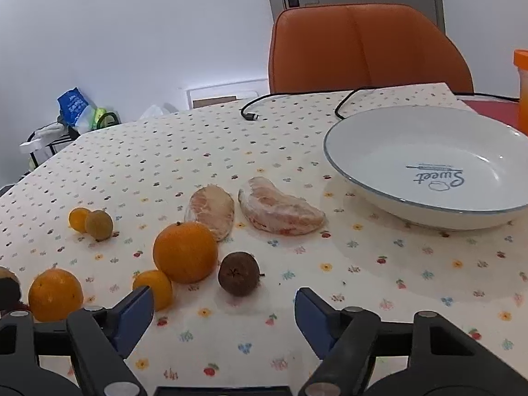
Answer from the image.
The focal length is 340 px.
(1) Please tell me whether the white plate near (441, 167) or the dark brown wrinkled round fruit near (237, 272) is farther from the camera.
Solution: The white plate.
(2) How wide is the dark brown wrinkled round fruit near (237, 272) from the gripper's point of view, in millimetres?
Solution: 25 millimetres.
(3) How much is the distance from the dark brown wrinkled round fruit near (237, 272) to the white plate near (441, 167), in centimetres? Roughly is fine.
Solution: 22 centimetres.
